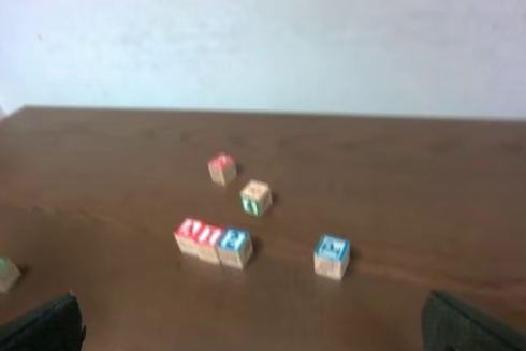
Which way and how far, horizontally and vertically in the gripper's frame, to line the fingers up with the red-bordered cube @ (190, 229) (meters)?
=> It's 0.069 m to the left and 0.146 m down.
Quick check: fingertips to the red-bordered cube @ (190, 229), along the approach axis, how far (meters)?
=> 0.295 m ahead.
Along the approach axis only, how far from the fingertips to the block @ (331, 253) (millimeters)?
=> About 229 mm, forward only.
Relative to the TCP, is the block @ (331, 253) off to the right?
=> yep
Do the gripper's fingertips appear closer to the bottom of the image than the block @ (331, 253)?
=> Yep.
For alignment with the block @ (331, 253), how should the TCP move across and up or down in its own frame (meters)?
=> The sideways and vertical offset from the gripper's axis to the block @ (331, 253) is 0.086 m to the right and 0.136 m down.
